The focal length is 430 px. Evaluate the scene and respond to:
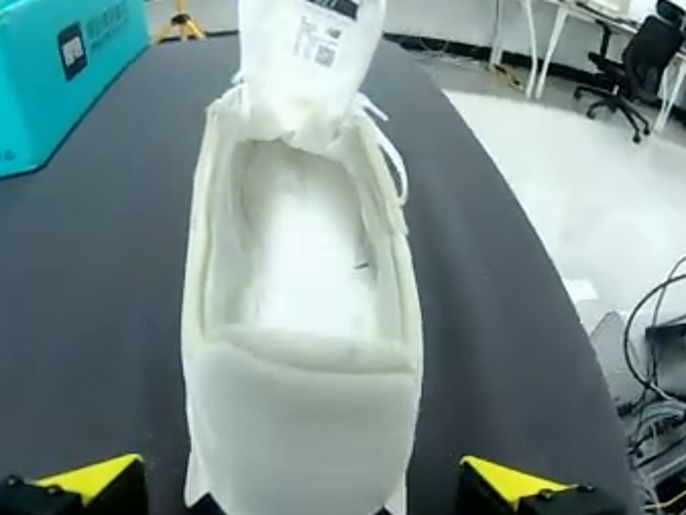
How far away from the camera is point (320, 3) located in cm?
16.3

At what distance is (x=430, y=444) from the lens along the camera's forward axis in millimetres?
181

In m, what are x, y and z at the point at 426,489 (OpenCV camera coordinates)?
(0.039, 0.100, 0.166)

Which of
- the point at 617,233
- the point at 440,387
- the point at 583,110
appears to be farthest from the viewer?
the point at 583,110

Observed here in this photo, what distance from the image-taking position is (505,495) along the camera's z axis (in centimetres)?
7.7

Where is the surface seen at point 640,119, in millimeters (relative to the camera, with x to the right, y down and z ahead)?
(2227, -1100, 2520)

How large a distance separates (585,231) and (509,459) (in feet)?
5.552

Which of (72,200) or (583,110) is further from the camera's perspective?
(583,110)

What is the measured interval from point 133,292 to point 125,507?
173mm

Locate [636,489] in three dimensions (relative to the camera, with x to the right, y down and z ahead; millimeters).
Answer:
(165, 116, 167)

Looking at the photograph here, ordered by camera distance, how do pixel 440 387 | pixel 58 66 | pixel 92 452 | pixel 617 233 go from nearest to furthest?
pixel 92 452 < pixel 440 387 < pixel 58 66 < pixel 617 233

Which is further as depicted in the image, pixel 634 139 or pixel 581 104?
pixel 581 104

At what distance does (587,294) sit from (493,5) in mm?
2478

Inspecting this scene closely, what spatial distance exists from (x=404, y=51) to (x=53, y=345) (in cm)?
59.1

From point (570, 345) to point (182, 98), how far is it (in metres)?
0.425

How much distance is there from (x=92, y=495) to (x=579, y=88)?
3.514m

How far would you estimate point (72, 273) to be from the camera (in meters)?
0.234

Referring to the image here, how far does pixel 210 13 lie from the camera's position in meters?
2.609

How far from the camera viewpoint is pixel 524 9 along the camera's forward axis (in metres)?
2.542

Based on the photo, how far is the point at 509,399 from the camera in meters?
0.202

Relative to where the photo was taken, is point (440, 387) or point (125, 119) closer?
point (440, 387)

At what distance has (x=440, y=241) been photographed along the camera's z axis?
28.1 centimetres

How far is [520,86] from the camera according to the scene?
2.733 metres
